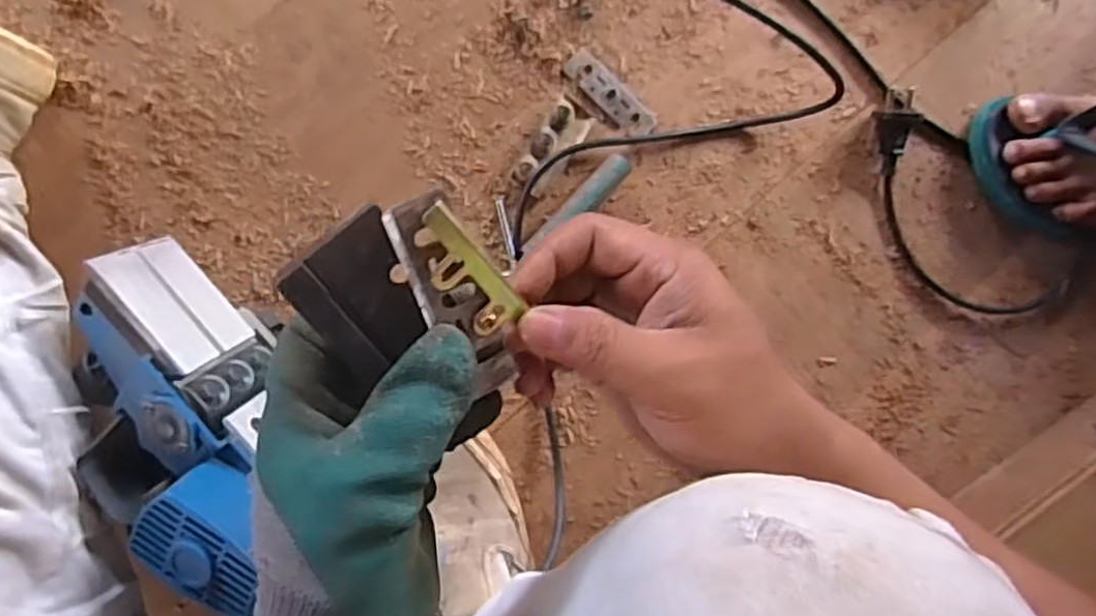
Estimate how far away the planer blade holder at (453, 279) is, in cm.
28.8
